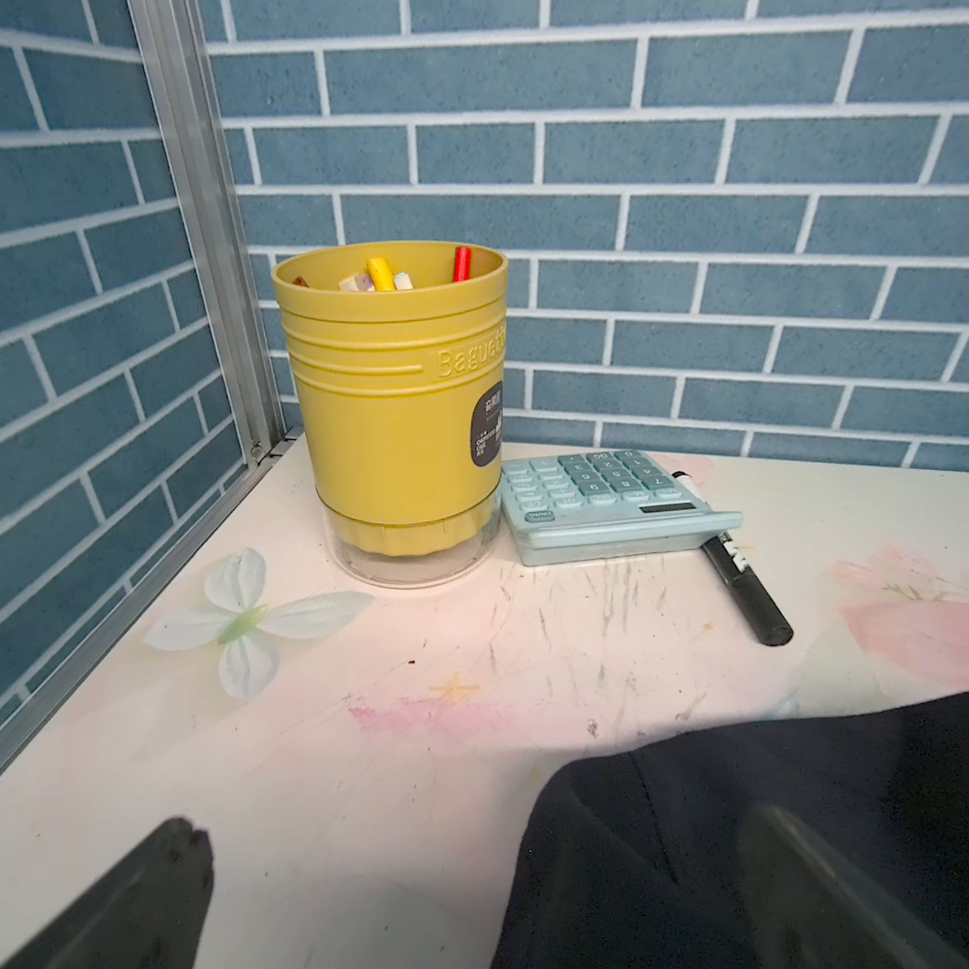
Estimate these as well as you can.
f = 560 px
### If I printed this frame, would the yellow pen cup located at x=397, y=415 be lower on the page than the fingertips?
No.

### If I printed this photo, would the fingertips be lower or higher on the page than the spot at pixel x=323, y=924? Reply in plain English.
The fingertips are higher in the photo.

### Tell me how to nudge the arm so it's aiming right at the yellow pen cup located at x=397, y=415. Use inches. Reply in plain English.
For the TCP to aim directly at the yellow pen cup located at x=397, y=415, the required in-plane correction is 1.4 inches to the left and 0.1 inches up.

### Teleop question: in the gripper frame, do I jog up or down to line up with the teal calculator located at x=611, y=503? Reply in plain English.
In the gripper's frame, pointing straight at the teal calculator located at x=611, y=503 requires the gripper to move down.

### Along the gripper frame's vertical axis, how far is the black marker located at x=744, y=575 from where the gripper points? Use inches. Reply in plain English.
The TCP, moving up or down in the gripper frame to center on the black marker located at x=744, y=575, needs to go 3.2 inches down.

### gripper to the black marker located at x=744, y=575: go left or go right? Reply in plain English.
In the photo, the black marker located at x=744, y=575 is found to the right of the gripper.

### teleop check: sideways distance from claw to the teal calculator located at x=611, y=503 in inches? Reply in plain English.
Measured sideways from the fingers, the position of the teal calculator located at x=611, y=503 is 3.3 inches to the right.

